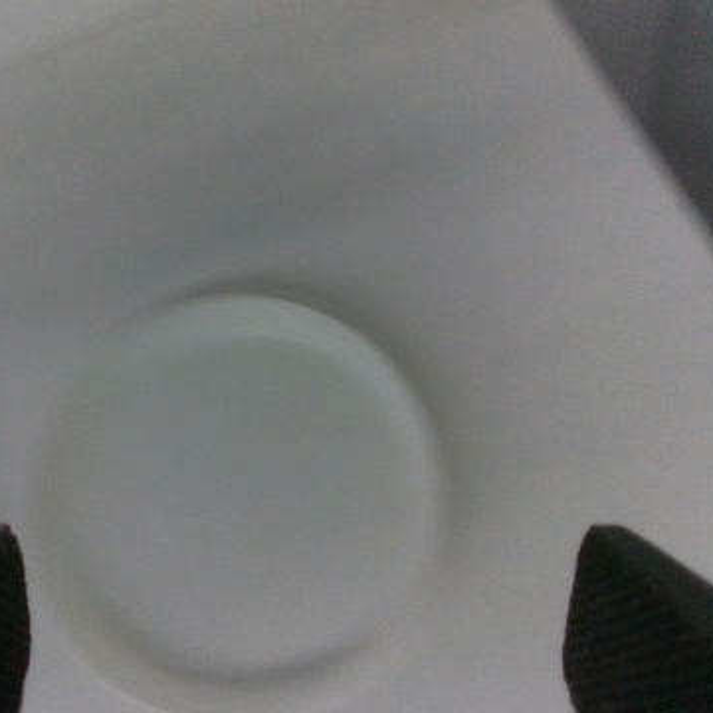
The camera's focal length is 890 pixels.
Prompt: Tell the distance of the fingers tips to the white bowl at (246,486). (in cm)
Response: 29.0 cm

